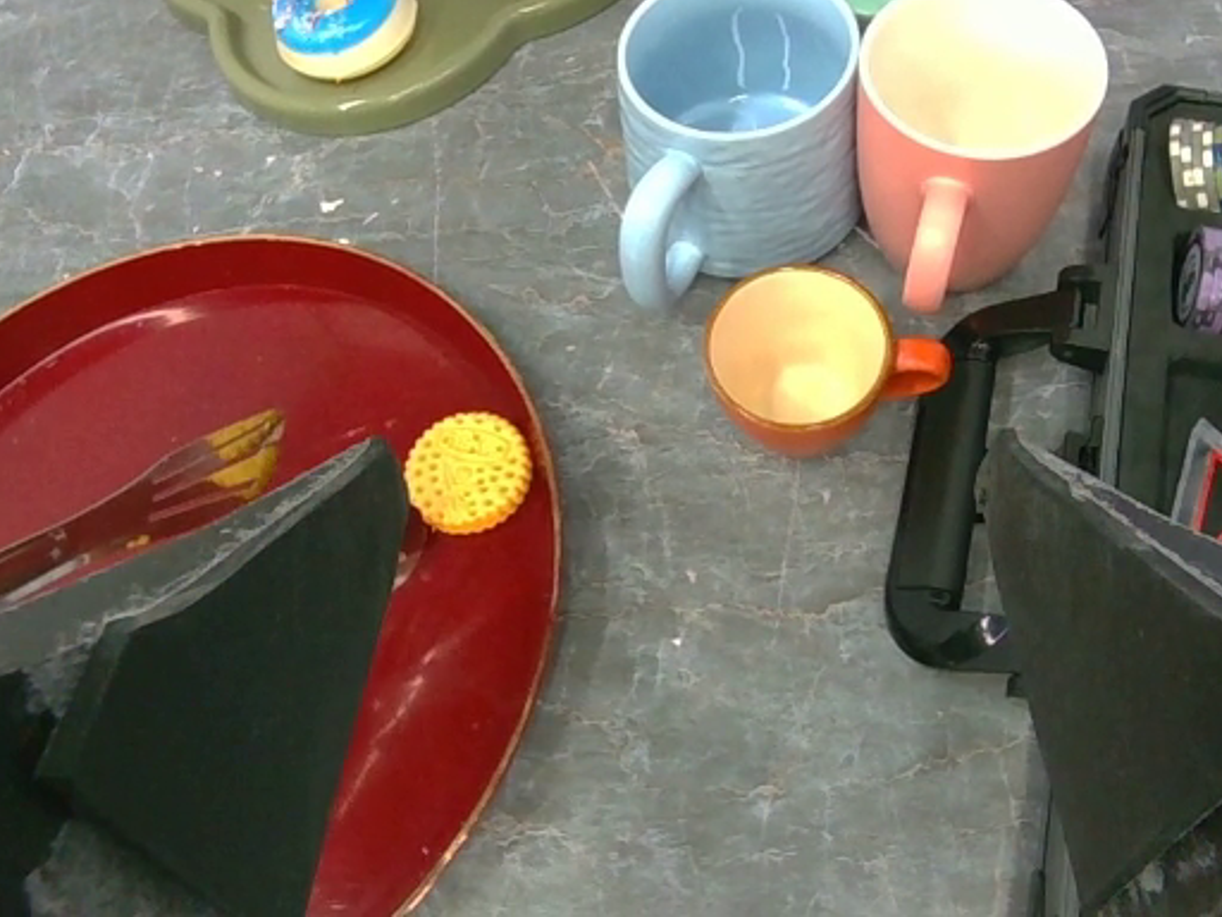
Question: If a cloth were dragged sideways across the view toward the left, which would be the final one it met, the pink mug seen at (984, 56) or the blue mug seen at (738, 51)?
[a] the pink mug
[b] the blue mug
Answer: [b]

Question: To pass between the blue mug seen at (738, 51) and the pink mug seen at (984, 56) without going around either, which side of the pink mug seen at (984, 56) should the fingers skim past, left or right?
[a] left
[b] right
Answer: [a]

